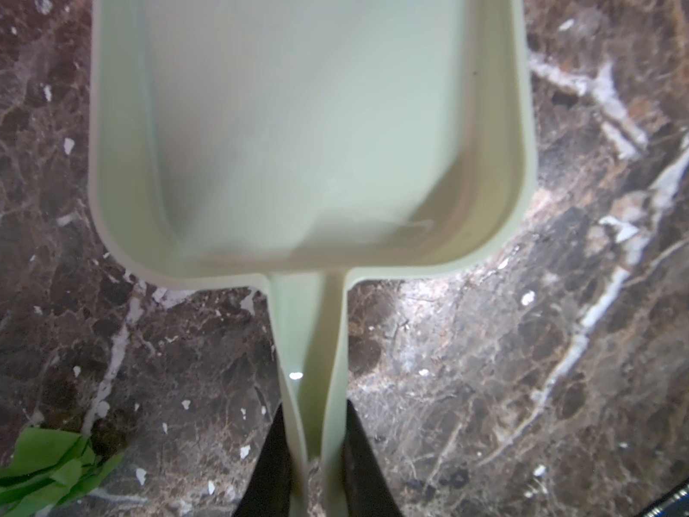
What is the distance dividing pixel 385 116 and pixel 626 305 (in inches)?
4.49

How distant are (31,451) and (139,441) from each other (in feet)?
0.165

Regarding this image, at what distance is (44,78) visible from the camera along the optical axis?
103mm

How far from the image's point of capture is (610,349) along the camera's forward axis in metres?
0.126

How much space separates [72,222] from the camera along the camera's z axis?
0.113 m

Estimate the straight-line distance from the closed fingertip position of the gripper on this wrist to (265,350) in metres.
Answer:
0.040

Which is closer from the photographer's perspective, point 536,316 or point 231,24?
point 231,24

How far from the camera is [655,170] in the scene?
0.373 feet

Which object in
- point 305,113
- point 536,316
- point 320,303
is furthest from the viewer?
point 536,316

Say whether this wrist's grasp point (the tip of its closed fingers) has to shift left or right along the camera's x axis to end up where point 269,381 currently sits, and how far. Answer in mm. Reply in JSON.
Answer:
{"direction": "left", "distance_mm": 23}

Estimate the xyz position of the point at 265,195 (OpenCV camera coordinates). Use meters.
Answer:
(-0.029, -0.022, 0.104)

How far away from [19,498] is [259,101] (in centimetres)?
18.0

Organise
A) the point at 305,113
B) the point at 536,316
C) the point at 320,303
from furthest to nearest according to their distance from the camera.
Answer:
the point at 536,316 > the point at 305,113 > the point at 320,303

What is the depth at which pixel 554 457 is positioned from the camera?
13.4 cm

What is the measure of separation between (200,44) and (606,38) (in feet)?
0.462

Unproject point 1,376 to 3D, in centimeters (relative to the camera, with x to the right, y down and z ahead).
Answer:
(-16.6, 5.4, 12.6)

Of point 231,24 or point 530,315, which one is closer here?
point 231,24

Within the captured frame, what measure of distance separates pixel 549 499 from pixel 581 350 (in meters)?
0.065

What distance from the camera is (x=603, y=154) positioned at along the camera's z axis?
112 mm

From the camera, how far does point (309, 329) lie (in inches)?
3.08

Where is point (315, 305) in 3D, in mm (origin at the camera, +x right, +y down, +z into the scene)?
(-9, 12, 80)

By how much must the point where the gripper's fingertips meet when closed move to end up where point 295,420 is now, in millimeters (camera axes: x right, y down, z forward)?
(-2, -11, -22)

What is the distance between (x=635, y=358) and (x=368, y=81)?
143mm

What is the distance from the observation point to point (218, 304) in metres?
0.120

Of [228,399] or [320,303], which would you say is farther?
[228,399]

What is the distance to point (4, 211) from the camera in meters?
0.112

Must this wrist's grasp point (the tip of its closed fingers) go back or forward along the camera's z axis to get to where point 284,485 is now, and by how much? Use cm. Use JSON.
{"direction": "back", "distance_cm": 3.3}
